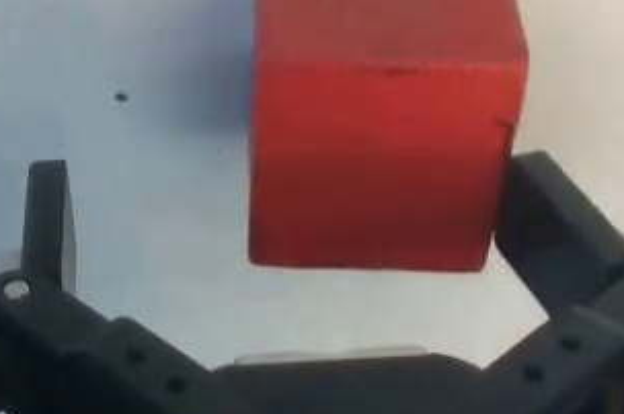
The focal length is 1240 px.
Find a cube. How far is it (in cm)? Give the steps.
Location: (382, 99)
Edge pixels: (251, 96), (522, 105)
Apparent span = √((522 − 251)² + (105 − 96)²) = 271 px
Real span ≈ 4.4 cm
Depth = focal length × real span / apparent span = 1240 × 4.4 / 271 = 20.1 cm
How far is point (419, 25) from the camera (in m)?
0.217
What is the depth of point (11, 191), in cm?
31.0
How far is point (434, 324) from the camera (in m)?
0.329
